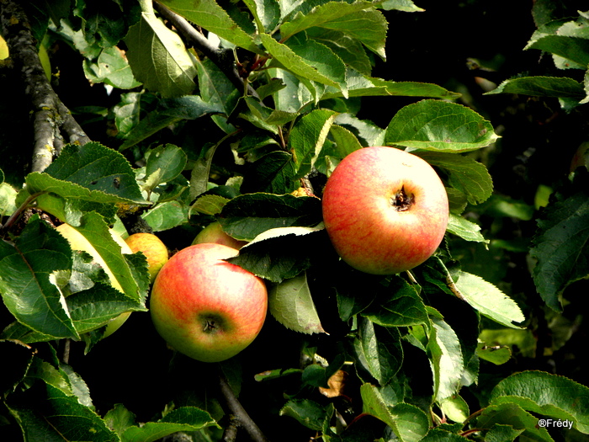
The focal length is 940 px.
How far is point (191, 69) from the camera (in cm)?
59.1
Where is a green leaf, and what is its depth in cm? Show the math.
Pixel: (387, 88)
Opposite edges: (326, 88), (459, 95)
Size in pixels = √((459 - 326)² + (95 - 88)²) = 133 px
Physical size ≈ 7.8 cm
Distance from the camera = focal length × physical size / size in pixels = 940 × 7.8 / 133 = 55.1 cm
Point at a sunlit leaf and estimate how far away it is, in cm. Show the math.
Pixel: (160, 57)
Opposite edges: (136, 23), (184, 94)
Size in pixels = √((184 - 136)² + (94 - 23)²) = 86 px
Physical size ≈ 5.3 cm
Distance from the camera = focal length × physical size / size in pixels = 940 × 5.3 / 86 = 57.9 cm
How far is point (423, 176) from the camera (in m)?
0.503
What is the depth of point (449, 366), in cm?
52.7
